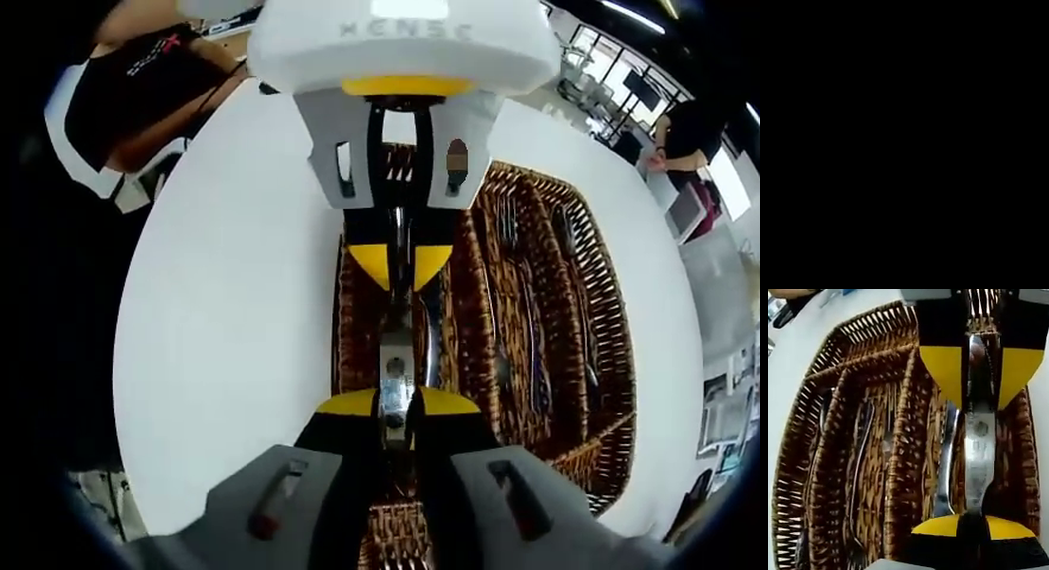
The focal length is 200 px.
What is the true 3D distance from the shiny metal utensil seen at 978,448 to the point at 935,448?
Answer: 5 cm
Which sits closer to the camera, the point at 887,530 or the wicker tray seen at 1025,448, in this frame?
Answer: The wicker tray seen at 1025,448
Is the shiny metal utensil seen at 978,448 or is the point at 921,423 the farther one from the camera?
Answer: The point at 921,423
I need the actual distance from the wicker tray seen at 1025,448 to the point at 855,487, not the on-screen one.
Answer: 16 cm
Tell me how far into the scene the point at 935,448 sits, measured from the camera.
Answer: 17 cm
